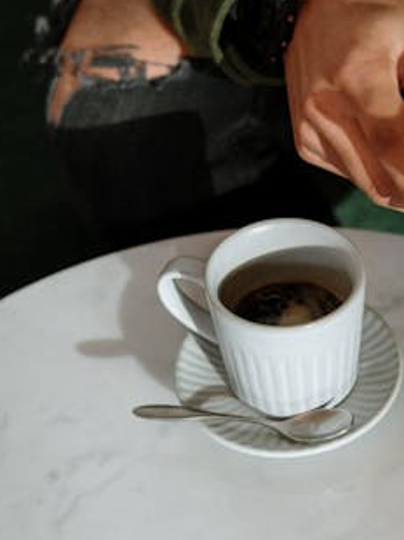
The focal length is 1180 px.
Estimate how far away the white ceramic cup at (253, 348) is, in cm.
72.1
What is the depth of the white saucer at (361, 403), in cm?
75.5
